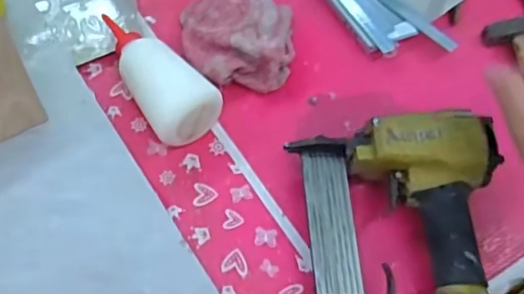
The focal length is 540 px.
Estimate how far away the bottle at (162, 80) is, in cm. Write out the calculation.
Edge pixels: (102, 15), (213, 126)
Actual span: about 14.7 cm
Apparent span = sqrt((213 - 102)^2 + (126 - 15)^2) = 157 px
Distance = focal length * actual span / apparent span = 540 * 14.7 / 157 = 50.6 cm
